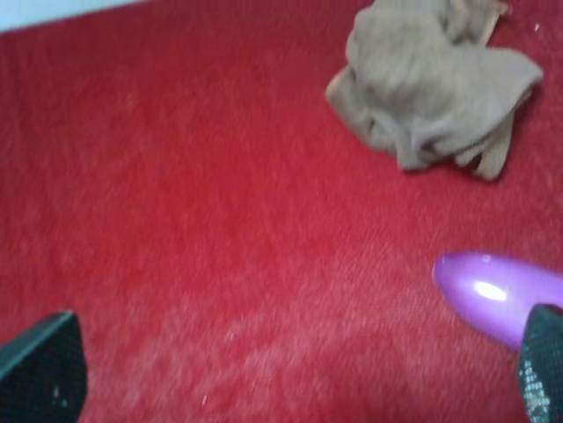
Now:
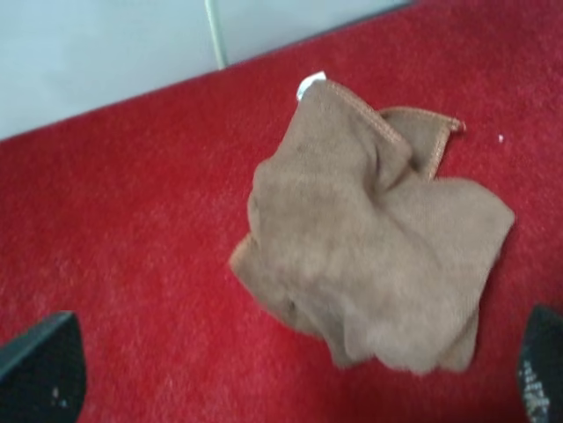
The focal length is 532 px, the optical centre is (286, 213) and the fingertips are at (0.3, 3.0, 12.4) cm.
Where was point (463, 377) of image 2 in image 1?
[491, 192]
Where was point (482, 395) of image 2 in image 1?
[506, 205]
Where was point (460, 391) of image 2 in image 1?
[489, 202]
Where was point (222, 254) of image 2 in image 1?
[315, 91]
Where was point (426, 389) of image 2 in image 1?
[463, 196]
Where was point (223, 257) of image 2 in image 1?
[317, 93]
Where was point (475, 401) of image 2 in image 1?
[500, 210]
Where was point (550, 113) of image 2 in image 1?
out of view
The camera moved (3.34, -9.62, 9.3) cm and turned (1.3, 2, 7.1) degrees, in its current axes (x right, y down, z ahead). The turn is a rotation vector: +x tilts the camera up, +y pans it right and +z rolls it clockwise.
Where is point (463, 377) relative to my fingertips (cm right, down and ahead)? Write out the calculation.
Same point in image 1: (491, 192)
Lens distortion: small
Corrected for the turn = (491, 192) rotated by (-1.3, -2, -7.1) degrees = (466, 181)
Parallax in y = 181 − 377 = -196 px
Pixels from centre = 181 − 213 = -32 px
Depth = (focal length × move down − pixels from centre × move ahead) / parallax = (532 × (-9.62) − (-32) × 9.3) / (-196) = (-5117.84 − (-297.6)) / (-196) = -4820.24 / (-196) = 24.6 cm
Right of the camera = (x − centre x) × depth / focal length = (463 − 286) × 24.6 / 532 = 8.2 cm
Down from the camera = (y − centre y) × depth / focal length = (377 − 213) × 24.6 / 532 = 7.6 cm
From the fingertips = (right, down, depth) − fingertips = (8.2, 7.6, 24.6) − (0.3, 3.0, 12.4) = (7.9, 4.6, 12.2) cm
Is that point where the fingertips would close? no
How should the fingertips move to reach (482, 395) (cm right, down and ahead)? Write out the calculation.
Same point in image 1: (506, 205)
Lens distortion: small
Corrected for the turn = (506, 205) rotated by (-1.3, -2, -7.1) degrees = (483, 191)
Parallax in y = 191 − 395 = -204 px
Pixels from centre = 191 − 213 = -22 px
Depth = (focal length × move down − pixels from centre × move ahead) / parallax = (532 × (-9.62) − (-22) × 9.3) / (-204) = (-5117.84 − (-204.6)) / (-204) = -4913.24 / (-204) = 24.1 cm
Right of the camera ≈ 8.8 cm
Down from the camera ≈ 8.1 cm
From the fingertips = (right, down, depth) − fingertips = (8.8, 8.1, 24.1) − (0.3, 3.0, 12.4) = (8.5, 5.1, 11.7) cm
Is that point where the fingertips would close? no
